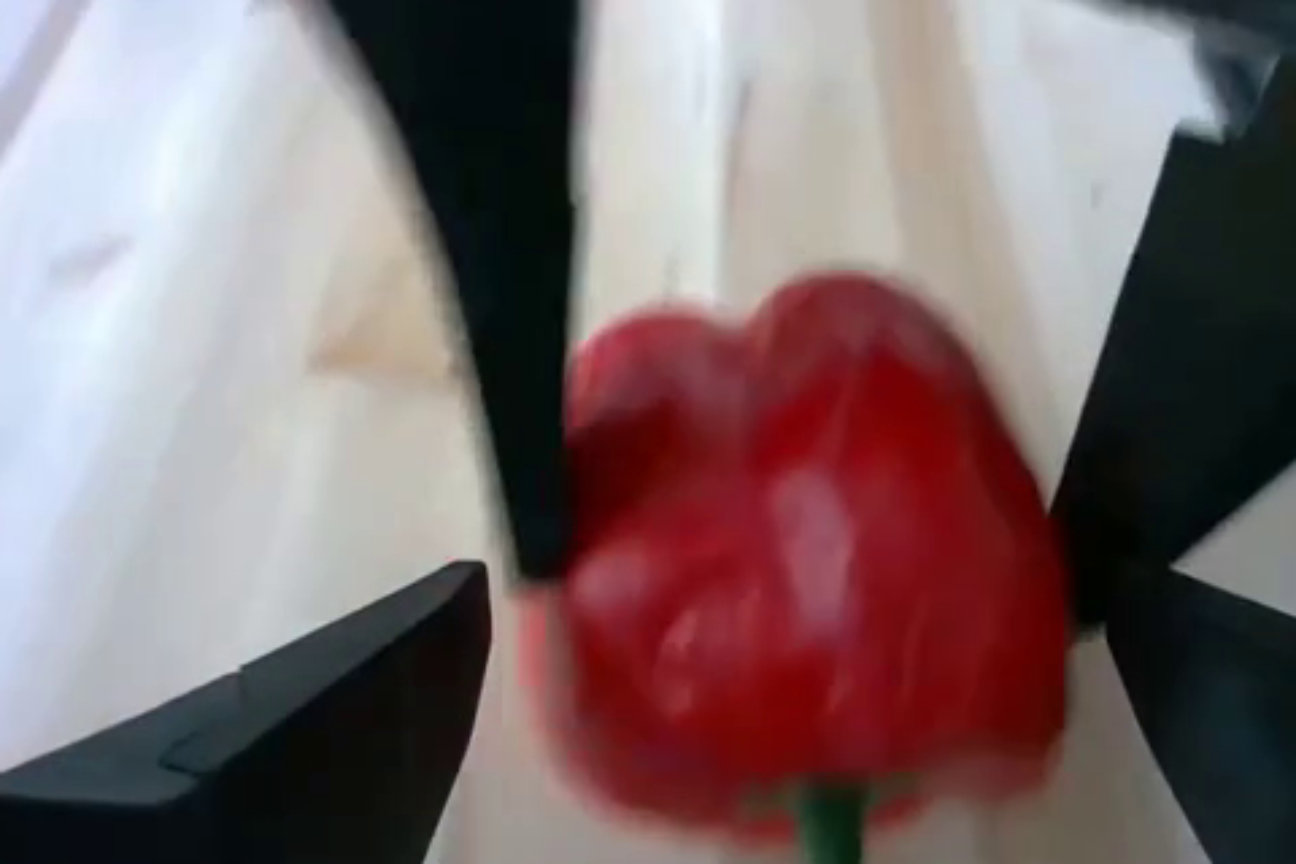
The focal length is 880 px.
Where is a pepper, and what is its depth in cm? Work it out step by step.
Position in the image: (800, 638)
Endpoints: (549, 596), (1065, 596)
Apparent span = 1065 − 549 = 516 px
Actual span ≈ 6.4 cm
Distance from the camera = focal length × actual span / apparent span = 880 × 6.4 / 516 = 10.9 cm
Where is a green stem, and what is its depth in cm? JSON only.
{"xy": [830, 803], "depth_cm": 10.8}
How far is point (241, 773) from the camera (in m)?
0.061
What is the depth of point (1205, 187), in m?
0.104
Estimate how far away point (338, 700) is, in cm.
7.3
